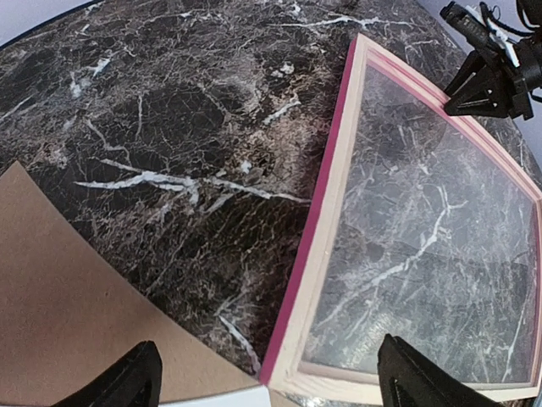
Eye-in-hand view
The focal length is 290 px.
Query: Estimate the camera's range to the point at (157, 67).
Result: 20.0 cm
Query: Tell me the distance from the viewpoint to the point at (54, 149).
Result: 15.7 cm
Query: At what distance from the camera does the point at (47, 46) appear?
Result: 17.3 cm
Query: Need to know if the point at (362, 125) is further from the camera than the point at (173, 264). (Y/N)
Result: Y
